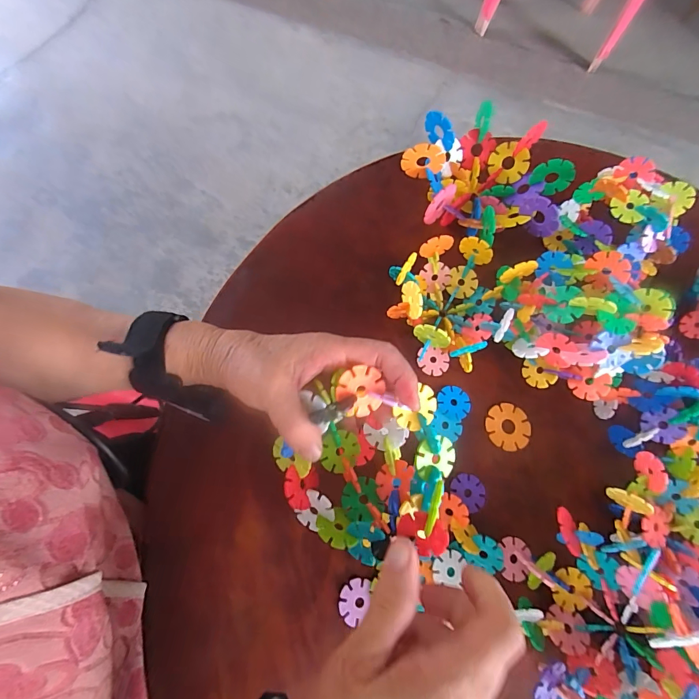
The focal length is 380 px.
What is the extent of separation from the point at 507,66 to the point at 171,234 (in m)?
1.264

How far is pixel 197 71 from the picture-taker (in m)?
1.148

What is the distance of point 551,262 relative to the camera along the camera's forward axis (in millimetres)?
322

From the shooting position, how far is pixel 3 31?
113.8 centimetres

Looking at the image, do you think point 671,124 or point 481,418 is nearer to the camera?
point 481,418

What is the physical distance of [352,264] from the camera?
0.405m

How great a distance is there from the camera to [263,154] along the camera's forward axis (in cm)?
106.2

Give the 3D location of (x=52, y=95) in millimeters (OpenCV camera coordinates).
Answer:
(-833, -719, 1046)

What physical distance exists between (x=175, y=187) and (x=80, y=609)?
1062mm

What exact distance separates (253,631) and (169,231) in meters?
0.934

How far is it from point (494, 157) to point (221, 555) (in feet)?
1.537

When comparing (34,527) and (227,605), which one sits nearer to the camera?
(34,527)

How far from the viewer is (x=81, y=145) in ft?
3.339

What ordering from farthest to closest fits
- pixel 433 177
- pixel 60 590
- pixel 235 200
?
1. pixel 235 200
2. pixel 433 177
3. pixel 60 590

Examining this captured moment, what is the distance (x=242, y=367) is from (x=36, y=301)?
15.0 cm

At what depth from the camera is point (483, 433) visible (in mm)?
359

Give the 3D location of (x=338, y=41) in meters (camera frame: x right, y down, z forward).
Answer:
(-0.036, -1.055, 1.220)

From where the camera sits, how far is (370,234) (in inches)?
16.32

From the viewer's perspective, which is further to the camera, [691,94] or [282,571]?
[691,94]

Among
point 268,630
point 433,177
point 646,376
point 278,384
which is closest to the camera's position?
point 278,384

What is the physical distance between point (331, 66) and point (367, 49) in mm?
134

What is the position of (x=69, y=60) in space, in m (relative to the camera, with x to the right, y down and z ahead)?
(-0.831, -0.863, 1.098)

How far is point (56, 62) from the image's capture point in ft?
3.557
